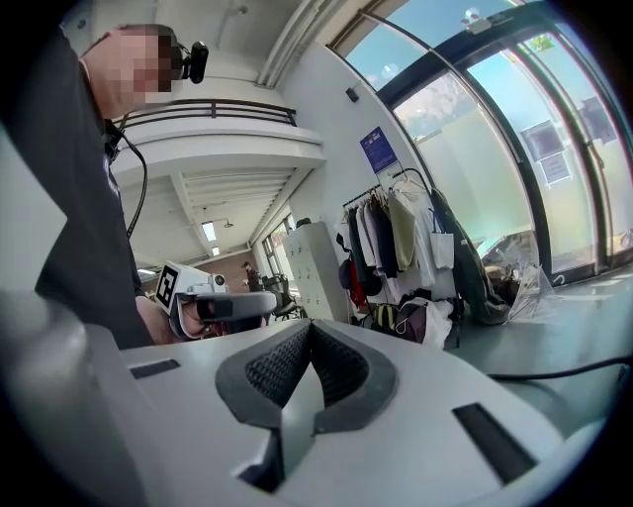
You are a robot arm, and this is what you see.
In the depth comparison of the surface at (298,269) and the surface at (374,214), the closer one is the surface at (374,214).
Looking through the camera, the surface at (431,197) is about 1.00 metres away.
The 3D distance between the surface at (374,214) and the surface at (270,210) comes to 3.13 metres.
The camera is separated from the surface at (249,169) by 2.03 metres.
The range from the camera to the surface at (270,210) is 3.80 metres.
